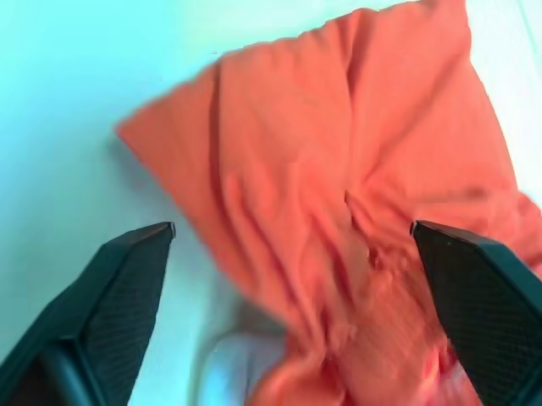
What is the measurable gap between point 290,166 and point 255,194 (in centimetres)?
1.6

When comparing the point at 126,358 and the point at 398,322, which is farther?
the point at 398,322

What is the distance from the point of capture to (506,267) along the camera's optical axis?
0.215ft

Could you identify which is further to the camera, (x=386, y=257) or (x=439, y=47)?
(x=439, y=47)

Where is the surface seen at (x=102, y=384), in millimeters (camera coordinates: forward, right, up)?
(60, -30, -33)

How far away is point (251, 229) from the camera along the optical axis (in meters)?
0.102

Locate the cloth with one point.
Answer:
[339, 169]

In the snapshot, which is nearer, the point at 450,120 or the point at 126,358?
the point at 126,358

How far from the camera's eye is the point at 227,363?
0.442 feet

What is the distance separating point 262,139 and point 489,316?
77 mm

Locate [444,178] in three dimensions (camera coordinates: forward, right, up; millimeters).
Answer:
(156, 84, 11)

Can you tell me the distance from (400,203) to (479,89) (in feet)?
0.322

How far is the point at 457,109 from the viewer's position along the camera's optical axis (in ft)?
0.554

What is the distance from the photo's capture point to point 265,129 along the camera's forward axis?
0.365ft

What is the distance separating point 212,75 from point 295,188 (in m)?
0.050

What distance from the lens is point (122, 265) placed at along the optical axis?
0.220 ft

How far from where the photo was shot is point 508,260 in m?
0.068

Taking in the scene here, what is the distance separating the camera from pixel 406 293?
0.369 feet
